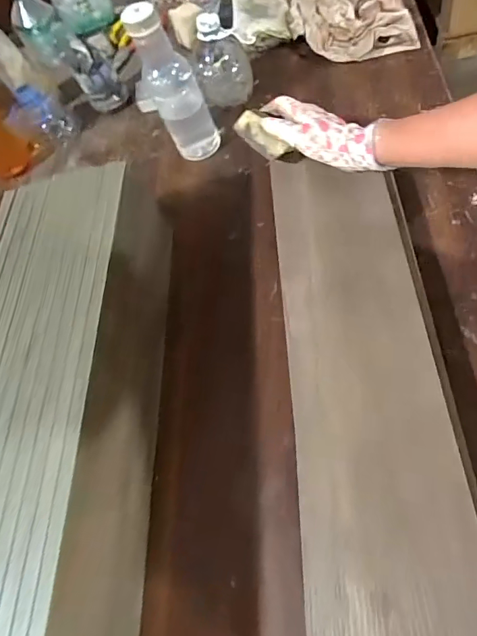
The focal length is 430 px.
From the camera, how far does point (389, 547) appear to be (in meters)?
0.360

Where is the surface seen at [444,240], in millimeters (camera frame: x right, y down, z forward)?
(250, -95, 482)

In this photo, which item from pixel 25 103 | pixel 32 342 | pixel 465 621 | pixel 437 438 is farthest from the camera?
pixel 25 103

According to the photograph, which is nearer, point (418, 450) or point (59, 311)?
point (418, 450)

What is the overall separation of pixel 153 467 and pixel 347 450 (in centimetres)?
20.2

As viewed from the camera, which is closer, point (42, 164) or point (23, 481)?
point (23, 481)

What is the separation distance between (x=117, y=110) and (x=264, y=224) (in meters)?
0.368

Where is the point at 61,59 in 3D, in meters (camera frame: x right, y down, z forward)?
(-0.321, -0.482, 0.795)

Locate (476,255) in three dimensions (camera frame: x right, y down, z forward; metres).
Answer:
(0.281, -0.075, 0.467)

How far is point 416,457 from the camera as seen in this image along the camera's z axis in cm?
38.1

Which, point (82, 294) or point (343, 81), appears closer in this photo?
point (82, 294)

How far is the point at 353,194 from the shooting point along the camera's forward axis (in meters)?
0.481

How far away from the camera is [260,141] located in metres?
0.489

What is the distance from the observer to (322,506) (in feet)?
1.243

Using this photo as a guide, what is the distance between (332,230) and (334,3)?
0.422 m

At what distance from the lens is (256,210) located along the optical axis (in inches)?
22.75

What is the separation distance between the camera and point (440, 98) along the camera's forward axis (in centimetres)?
56.7

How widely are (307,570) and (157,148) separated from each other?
586mm

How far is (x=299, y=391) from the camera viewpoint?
0.416m

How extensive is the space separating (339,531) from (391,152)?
359 mm

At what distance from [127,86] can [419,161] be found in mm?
541

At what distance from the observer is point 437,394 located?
39.2 cm

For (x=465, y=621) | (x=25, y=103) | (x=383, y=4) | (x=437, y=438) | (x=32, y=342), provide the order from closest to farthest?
(x=465, y=621), (x=437, y=438), (x=32, y=342), (x=383, y=4), (x=25, y=103)
